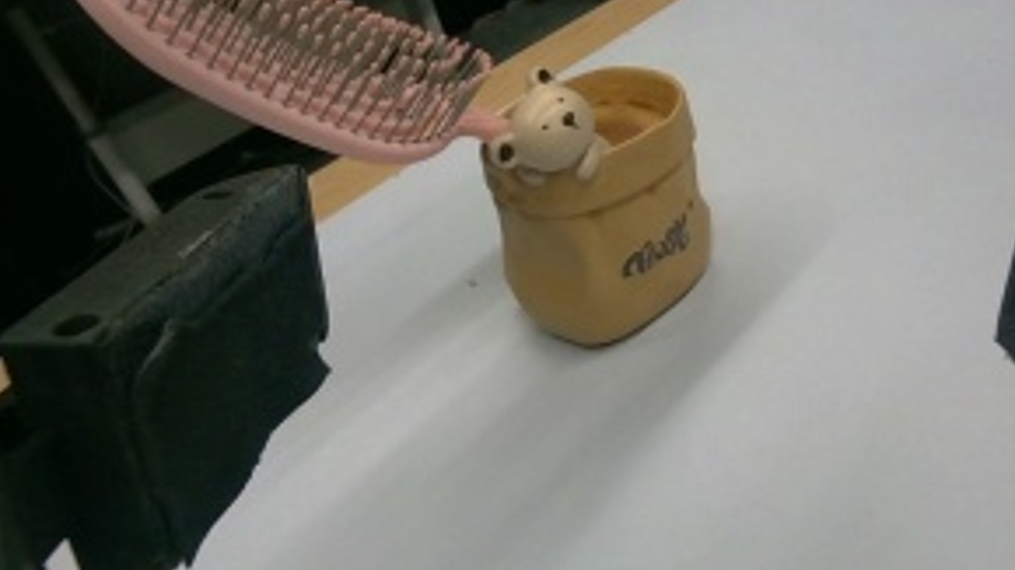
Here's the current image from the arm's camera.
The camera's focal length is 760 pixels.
the tan pot actual length: 106 millimetres
width of the tan pot in scene: 74 millimetres
distant one of the tan pot, the pink hairbrush: The tan pot
